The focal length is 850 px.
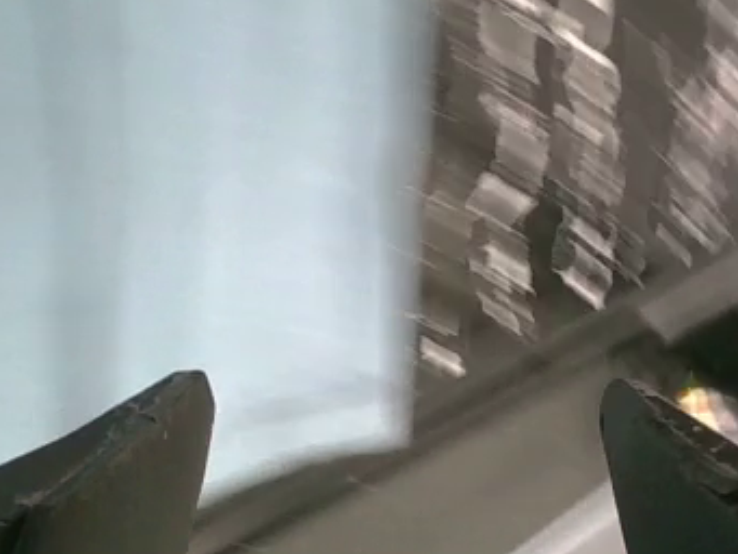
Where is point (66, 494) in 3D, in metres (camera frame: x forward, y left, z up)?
(0.090, 0.032, -0.023)

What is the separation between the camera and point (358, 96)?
1.110ft

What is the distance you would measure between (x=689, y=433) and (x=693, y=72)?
41.6 centimetres

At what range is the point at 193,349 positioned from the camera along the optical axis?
33.0cm

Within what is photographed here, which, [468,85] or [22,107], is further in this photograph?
[468,85]

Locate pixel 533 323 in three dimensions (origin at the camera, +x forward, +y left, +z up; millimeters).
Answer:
(458, -90, -26)

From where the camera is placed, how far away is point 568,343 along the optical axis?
1.586 feet

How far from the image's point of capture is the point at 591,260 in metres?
0.473

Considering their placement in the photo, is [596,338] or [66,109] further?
[596,338]

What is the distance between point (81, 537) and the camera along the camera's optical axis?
0.304 feet

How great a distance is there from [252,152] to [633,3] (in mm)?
227

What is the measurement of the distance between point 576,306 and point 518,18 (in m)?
0.174

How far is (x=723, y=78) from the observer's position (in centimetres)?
49.6

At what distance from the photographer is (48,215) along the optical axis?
10.99 inches

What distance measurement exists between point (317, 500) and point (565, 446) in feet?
0.613

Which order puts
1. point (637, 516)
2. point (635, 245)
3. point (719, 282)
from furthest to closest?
point (719, 282)
point (635, 245)
point (637, 516)

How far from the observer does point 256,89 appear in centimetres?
31.0

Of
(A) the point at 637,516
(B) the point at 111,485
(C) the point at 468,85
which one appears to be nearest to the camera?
(B) the point at 111,485

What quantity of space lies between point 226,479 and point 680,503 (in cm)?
28.1

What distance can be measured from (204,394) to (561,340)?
35.9cm

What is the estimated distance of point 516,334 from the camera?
1.480 feet

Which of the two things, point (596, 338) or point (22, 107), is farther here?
point (596, 338)

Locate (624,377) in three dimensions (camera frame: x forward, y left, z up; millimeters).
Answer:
(531, -163, -64)
